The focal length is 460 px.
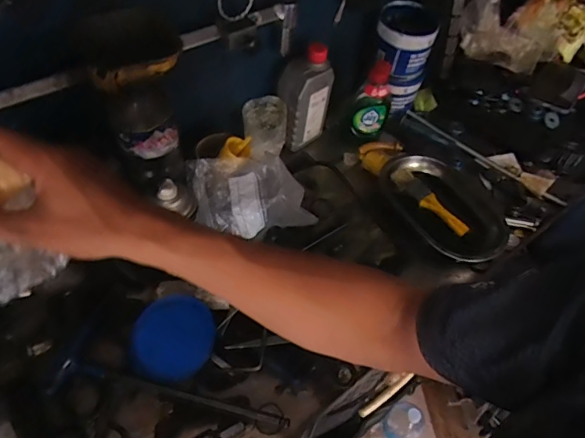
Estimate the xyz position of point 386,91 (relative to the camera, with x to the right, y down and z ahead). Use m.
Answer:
(0.153, -0.208, 0.746)

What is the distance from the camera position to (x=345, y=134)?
0.82m

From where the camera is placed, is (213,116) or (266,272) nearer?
(266,272)

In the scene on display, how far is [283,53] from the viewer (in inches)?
26.67

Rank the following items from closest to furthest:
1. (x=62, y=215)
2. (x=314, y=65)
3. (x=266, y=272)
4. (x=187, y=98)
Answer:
(x=62, y=215), (x=266, y=272), (x=314, y=65), (x=187, y=98)

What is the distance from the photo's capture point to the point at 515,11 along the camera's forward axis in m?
0.94

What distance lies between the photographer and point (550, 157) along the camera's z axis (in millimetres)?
811

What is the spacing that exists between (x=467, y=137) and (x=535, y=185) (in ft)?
0.49

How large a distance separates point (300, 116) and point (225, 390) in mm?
422

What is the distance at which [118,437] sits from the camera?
0.53 m

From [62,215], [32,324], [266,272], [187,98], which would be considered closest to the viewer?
[62,215]

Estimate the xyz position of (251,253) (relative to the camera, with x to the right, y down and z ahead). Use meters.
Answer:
(-0.033, 0.028, 0.370)

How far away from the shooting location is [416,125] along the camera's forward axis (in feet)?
2.80

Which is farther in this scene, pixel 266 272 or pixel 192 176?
pixel 192 176

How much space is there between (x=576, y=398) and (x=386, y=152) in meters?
0.61

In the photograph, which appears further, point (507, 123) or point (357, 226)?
point (507, 123)

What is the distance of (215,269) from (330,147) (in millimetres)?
542

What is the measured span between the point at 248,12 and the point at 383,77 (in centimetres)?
25.0

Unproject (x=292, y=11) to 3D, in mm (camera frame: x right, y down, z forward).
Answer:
(0, -283, 628)

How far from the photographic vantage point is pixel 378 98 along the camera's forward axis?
0.75m

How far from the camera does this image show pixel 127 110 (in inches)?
20.73

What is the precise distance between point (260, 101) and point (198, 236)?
442 millimetres

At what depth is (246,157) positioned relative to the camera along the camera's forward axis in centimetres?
67.2
